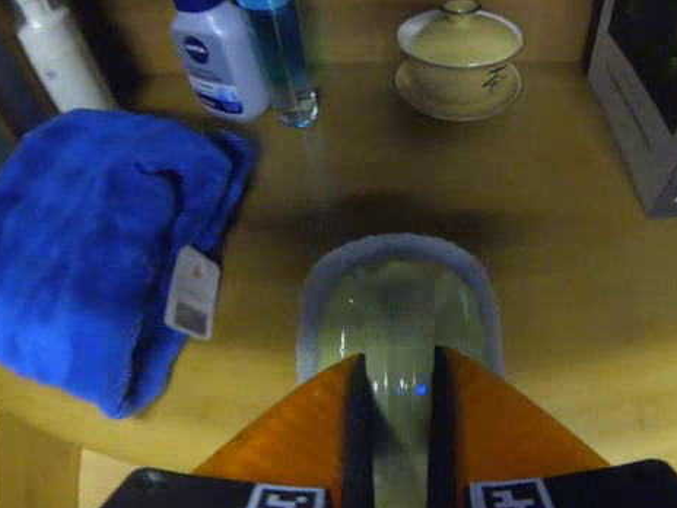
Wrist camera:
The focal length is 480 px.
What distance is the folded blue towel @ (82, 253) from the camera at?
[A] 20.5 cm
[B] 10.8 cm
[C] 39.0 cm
A
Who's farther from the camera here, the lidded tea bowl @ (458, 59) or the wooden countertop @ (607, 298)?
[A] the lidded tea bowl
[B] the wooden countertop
A
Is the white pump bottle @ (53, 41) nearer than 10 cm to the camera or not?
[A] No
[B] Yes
A
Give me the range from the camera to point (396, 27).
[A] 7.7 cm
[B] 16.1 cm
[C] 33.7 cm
C
